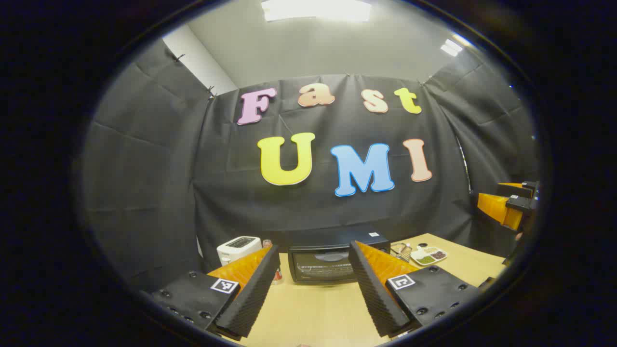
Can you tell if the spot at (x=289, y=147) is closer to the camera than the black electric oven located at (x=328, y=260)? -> No
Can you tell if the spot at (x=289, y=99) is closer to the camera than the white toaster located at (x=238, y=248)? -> No
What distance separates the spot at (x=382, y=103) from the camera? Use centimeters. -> ~97.0 cm
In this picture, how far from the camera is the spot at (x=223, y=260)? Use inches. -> ~18.6 in
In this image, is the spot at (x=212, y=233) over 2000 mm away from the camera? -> No
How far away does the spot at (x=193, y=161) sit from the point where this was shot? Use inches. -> ~35.0 in
